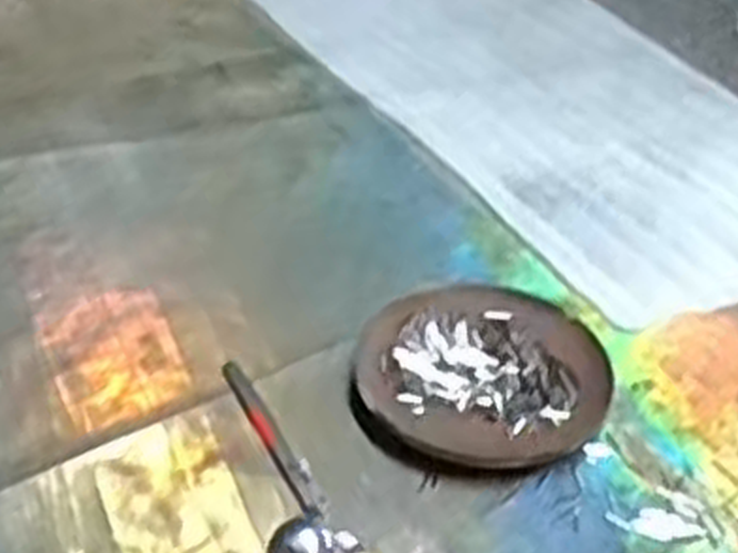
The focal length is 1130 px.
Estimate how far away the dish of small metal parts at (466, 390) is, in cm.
52.0
